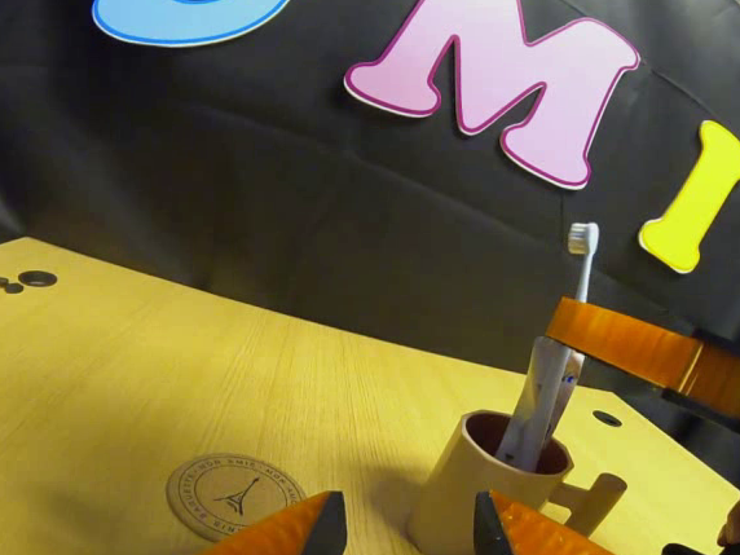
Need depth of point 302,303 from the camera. 22.5 inches
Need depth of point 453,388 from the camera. 19.9 inches
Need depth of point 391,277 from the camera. 22.0 inches
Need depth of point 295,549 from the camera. 3.6 inches
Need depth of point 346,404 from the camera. 15.5 inches
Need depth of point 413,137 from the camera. 18.8 inches
